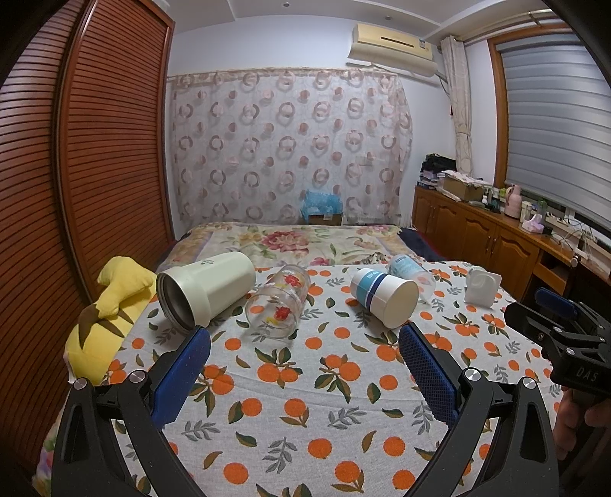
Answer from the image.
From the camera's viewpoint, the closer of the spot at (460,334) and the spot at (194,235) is the spot at (460,334).
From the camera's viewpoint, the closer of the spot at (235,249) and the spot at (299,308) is the spot at (299,308).
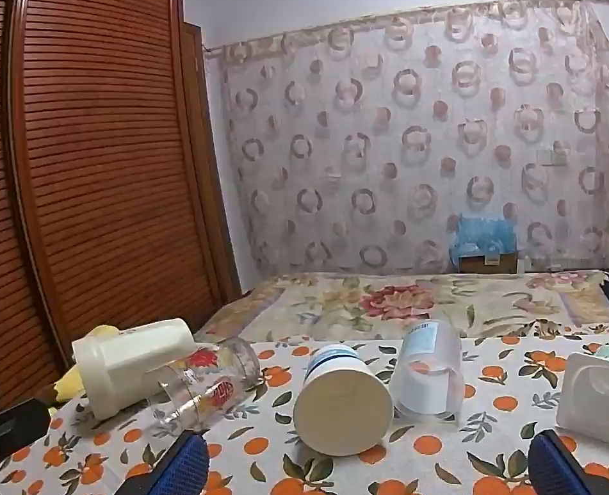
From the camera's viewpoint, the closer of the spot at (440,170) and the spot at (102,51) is the spot at (102,51).
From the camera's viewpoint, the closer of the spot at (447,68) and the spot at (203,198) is the spot at (203,198).
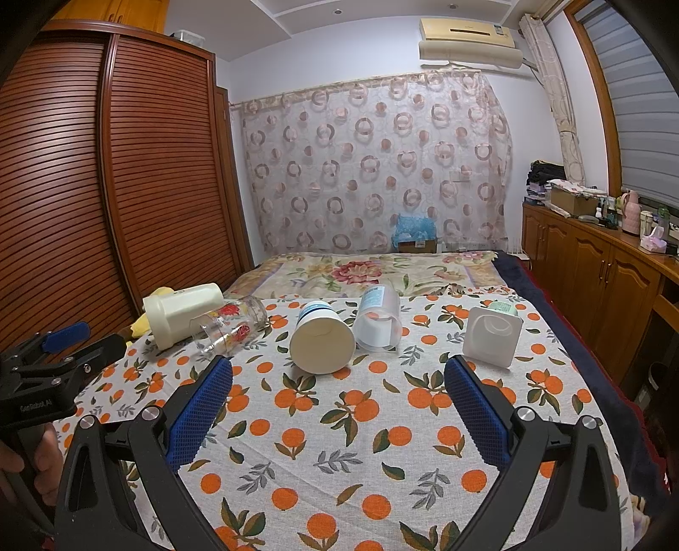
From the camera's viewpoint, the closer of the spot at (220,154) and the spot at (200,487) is the spot at (200,487).
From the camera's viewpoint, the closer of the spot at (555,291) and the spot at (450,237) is the spot at (555,291).
